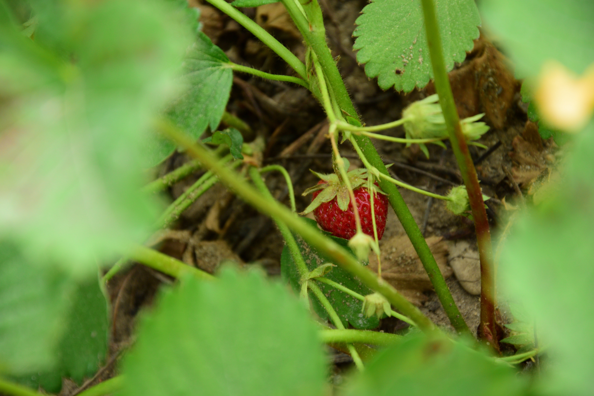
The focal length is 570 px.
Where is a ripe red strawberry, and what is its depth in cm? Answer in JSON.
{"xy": [341, 207], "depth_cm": 18.3}
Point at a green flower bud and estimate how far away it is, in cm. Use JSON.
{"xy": [424, 119], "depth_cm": 15.8}
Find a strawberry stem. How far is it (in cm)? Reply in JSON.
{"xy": [335, 321], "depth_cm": 17.1}
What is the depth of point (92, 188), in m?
0.102
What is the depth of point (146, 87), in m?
0.103
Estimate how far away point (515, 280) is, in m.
0.102
